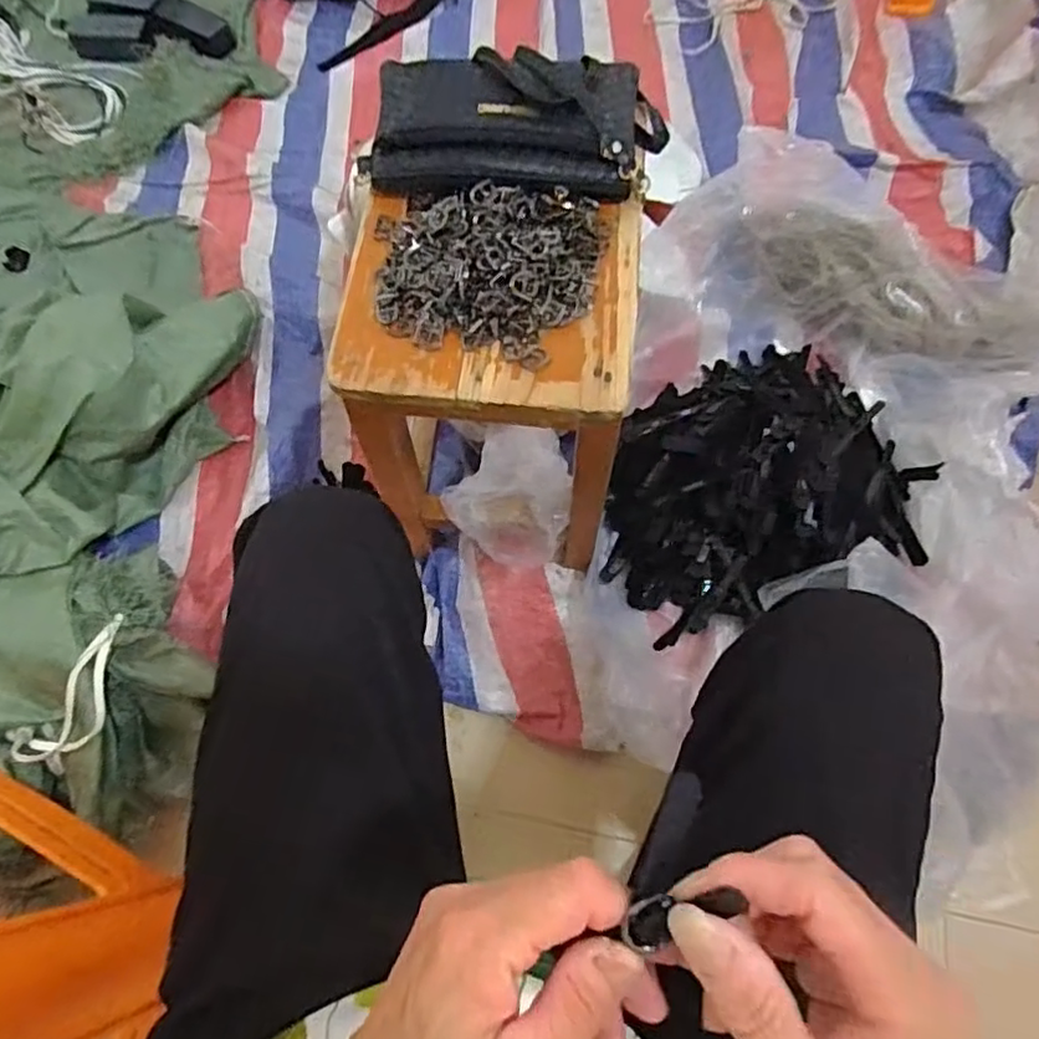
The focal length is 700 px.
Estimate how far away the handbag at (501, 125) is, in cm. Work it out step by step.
Edges: (377, 119), (667, 127)
Physical span ≈ 23.6 cm
Span in pixels = √((667 - 377)² + (127 - 119)²) = 290 px
Depth = focal length × physical span / span in pixels = 700 × 23.6 / 290 = 57.0 cm
